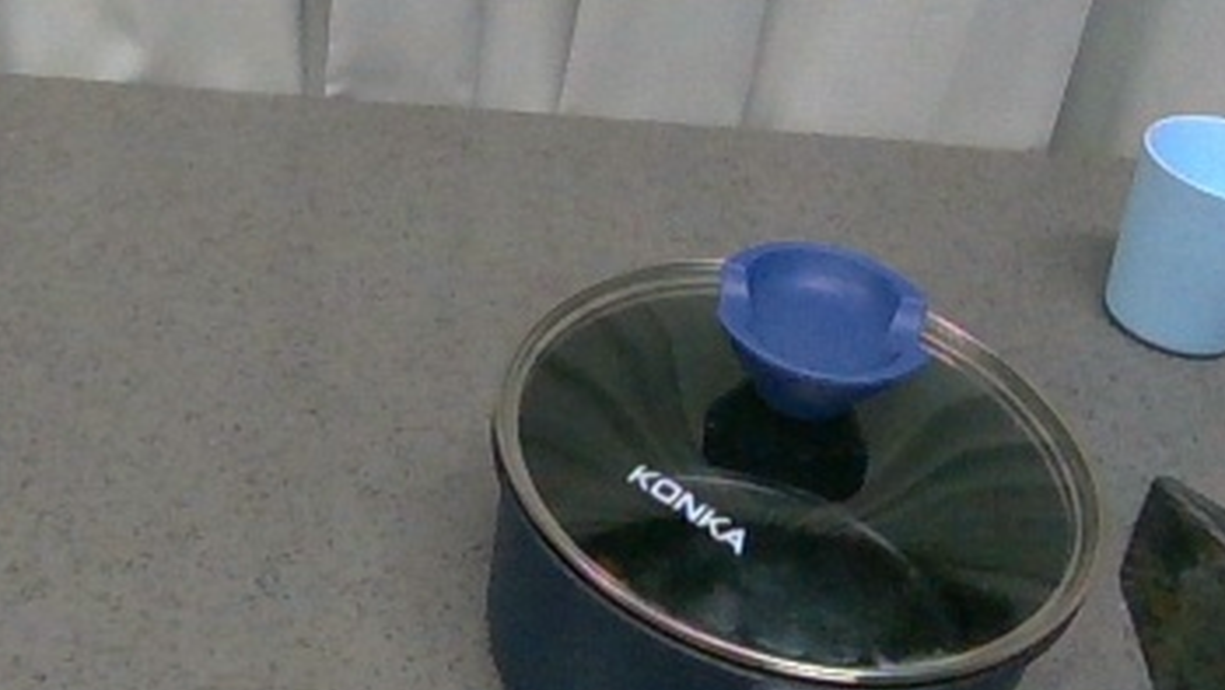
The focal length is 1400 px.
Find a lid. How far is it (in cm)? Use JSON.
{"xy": [775, 572], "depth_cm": 35.1}
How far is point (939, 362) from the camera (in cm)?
43.1
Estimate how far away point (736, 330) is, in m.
0.373
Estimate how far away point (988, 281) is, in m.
0.636
